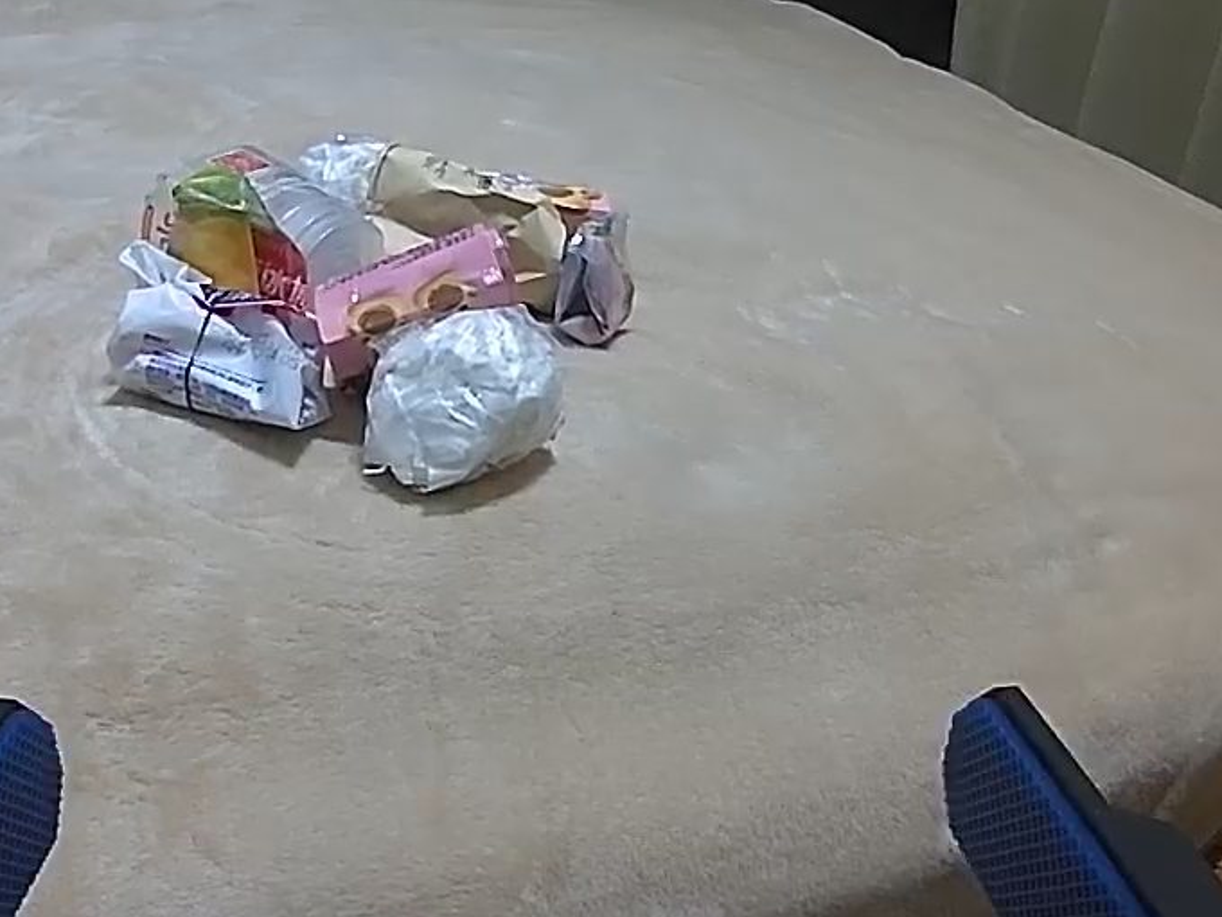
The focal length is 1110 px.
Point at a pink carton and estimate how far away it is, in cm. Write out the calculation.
Position in the image: (459, 272)
Opposite edges: (322, 340), (508, 262)
Size in the image = sqrt((508 - 322)^2 + (340 - 262)^2) = 202 px
Actual size: about 6.3 cm
Depth = focal length * actual size / size in the image = 1110 * 6.3 / 202 = 34.6 cm
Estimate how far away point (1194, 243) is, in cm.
71.2
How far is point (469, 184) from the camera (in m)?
0.456
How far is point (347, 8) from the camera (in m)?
0.956
